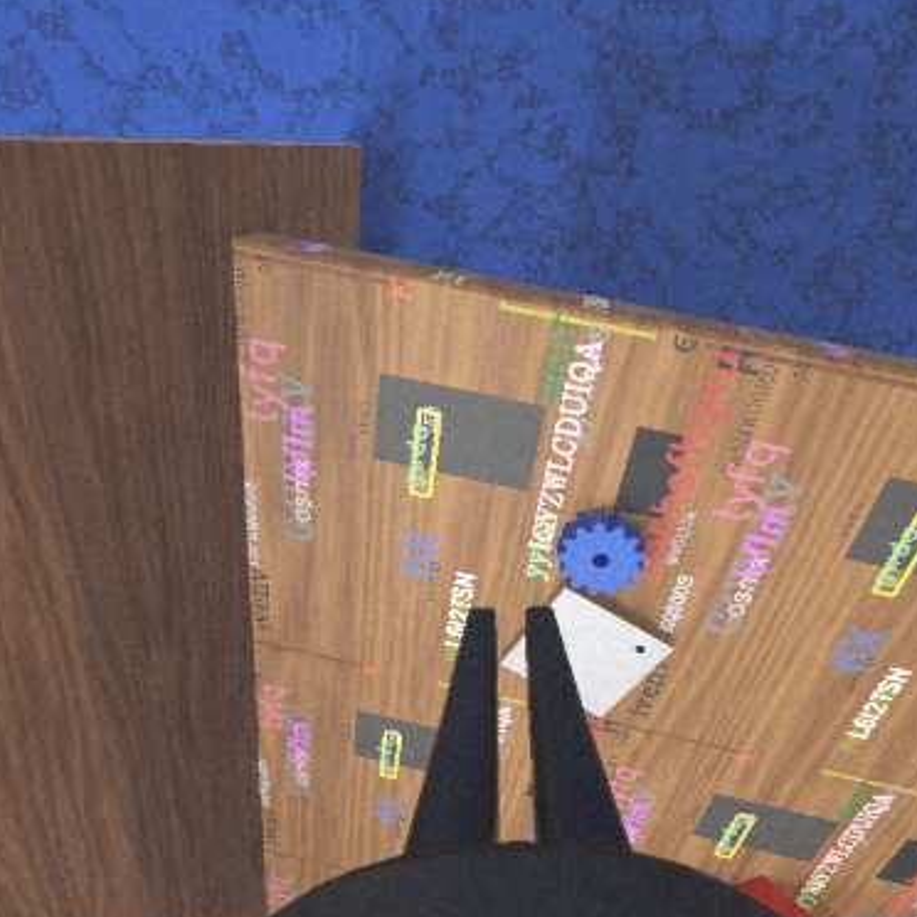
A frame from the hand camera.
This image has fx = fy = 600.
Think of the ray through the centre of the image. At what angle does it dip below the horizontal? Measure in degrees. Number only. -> 60
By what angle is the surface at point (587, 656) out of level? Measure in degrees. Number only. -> 0
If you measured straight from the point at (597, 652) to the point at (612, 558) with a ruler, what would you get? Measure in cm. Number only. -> 6.6
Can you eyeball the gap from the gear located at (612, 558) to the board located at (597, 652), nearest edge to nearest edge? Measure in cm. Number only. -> 0.6
